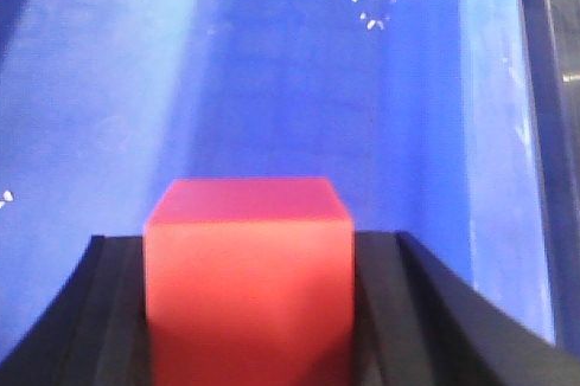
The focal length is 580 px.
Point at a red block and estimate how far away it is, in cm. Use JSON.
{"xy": [247, 256], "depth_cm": 9.4}
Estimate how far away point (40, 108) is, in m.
0.375
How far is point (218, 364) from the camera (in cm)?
9.7
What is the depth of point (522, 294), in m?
0.141
